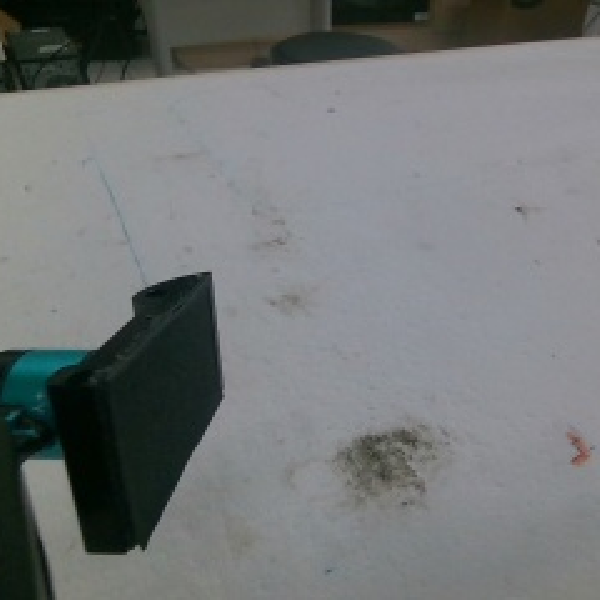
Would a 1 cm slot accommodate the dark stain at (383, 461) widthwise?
no
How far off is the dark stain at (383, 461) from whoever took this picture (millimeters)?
Approximately 150 mm.
